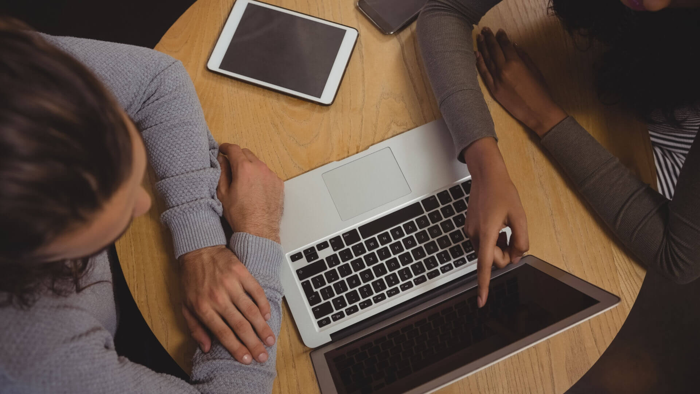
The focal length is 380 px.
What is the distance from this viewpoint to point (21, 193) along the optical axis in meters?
0.36

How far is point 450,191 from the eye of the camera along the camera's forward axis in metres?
0.74

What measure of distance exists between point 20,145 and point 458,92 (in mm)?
643

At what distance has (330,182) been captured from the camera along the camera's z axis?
0.73 m

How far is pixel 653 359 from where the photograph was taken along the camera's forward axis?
1415 mm

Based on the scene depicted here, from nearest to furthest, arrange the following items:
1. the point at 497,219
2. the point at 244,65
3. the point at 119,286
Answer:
1. the point at 497,219
2. the point at 244,65
3. the point at 119,286

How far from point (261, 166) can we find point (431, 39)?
410 mm

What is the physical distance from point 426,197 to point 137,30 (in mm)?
1448

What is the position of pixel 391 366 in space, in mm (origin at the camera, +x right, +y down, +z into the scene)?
(64, 263, 595)

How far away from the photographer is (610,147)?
77cm

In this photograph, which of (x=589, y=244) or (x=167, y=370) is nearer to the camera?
(x=589, y=244)

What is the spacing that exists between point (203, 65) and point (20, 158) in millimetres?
491

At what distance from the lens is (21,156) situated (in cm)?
35

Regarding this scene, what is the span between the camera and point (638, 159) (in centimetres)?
76

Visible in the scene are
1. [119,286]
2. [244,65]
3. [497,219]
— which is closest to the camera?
[497,219]

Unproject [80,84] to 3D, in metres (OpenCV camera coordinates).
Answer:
(-0.29, -0.12, 0.41)

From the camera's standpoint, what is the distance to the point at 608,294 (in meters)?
0.53

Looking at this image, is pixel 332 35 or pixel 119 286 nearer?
pixel 332 35

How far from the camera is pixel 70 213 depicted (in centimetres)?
40

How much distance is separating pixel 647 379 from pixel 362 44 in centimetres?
157

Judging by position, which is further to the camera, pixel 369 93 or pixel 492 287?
pixel 369 93

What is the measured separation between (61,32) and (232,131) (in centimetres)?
129

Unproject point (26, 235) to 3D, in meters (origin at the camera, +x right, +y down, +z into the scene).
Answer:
(-0.33, 0.04, 0.39)
